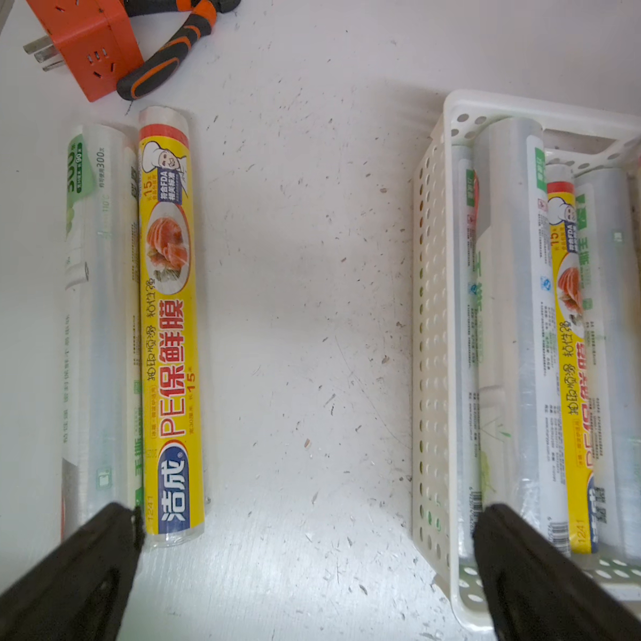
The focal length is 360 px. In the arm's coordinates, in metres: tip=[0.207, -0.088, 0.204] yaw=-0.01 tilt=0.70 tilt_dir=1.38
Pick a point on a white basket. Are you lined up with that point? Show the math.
White basket: pixel (592, 139)
Spot straight below the gripper: (271, 442)
Error right in the picture ≈ 0.271 m
Error up in the picture ≈ 0.238 m
Picture right, in the arm's axes = (cos(yaw), sin(yaw)) = (cos(-0.01), sin(-0.01)) = (1.000, -0.010)
Picture up, in the arm's axes = (-sin(yaw), cos(yaw)) = (0.010, 1.000)
Move = error right * picture right + error up * picture up = 0.271 * (1.000, -0.010) + 0.238 * (0.010, 1.000) = (0.273, 0.235) m
Target = tip + move = (0.207, -0.088) + (0.273, 0.235) = (0.480, 0.147) m
Length of the move = sqrt(0.273^2 + 0.235^2) = 0.360 m
Lined up (within 0.02 m)? 0.360 >= 0.02, so no
